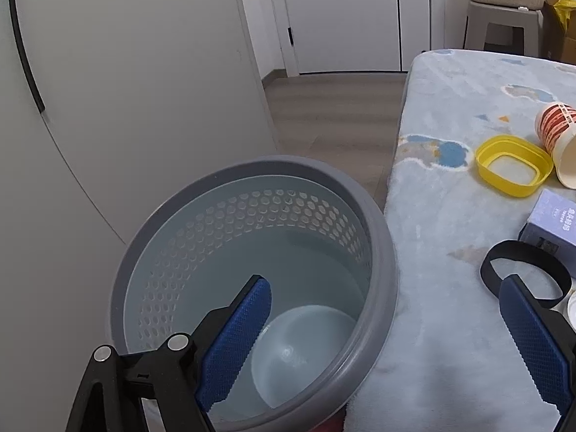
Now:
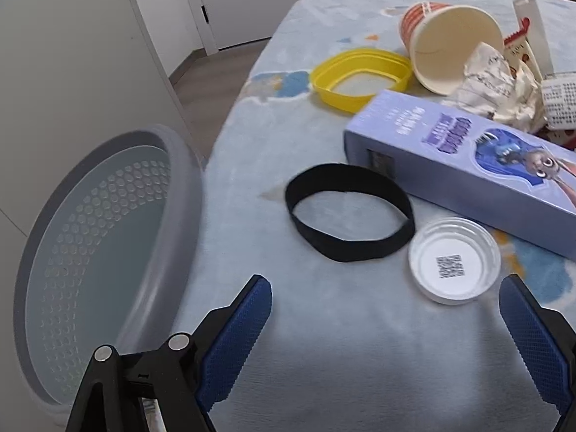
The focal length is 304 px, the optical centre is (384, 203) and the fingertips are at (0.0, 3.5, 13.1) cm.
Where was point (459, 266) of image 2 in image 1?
out of view
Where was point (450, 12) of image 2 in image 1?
out of view
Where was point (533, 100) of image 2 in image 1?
out of view
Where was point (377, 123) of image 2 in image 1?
[548, 219]
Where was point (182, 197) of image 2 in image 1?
[387, 248]
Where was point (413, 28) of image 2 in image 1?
[558, 133]
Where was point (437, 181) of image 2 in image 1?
out of view
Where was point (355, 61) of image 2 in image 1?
[502, 145]
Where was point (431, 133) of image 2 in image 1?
out of view
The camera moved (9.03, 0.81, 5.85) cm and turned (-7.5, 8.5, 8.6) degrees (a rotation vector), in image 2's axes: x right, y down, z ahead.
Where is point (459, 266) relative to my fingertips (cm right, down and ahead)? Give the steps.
Same point in image 1: out of view, so can't triangulate
Depth by eye ~ 13.6 cm
Right of the camera = (x - centre x) * depth / focal length = (459 - 384) * 13.6 / 304 = 3.4 cm
Down from the camera = (y - centre y) * depth / focal length = (266 - 203) * 13.6 / 304 = 2.8 cm
Offset = (right, down, depth) - fingertips = (3.4, 2.8, 13.6) - (0.0, 3.5, 13.1) = (3.4, -0.7, 0.5) cm
Between the fingers? maybe
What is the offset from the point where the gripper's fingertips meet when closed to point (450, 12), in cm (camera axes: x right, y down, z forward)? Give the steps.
Same point in image 1: out of view, so can't triangulate
Depth by eye ~ 17.0 cm
Right of the camera ~ 4.4 cm
Down from the camera ~ -12.7 cm
Offset = (right, down, depth) - fingertips = (4.4, -12.7, 17.0) - (0.0, 3.5, 13.1) = (4.4, -16.2, 3.9) cm
Between the fingers? no
